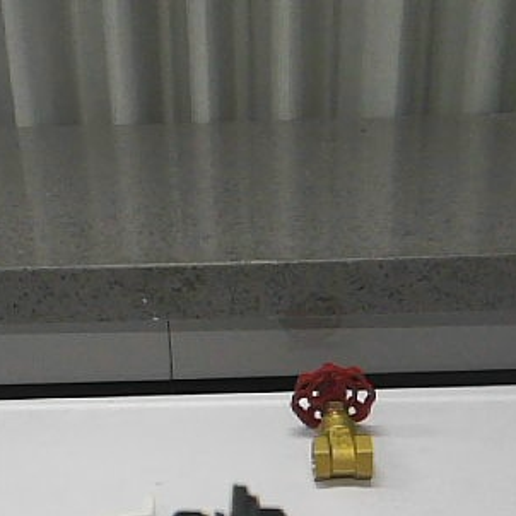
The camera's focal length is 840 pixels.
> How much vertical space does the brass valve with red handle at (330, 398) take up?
It stands 0.041m high.
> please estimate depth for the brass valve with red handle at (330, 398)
Depth: 0.517m.
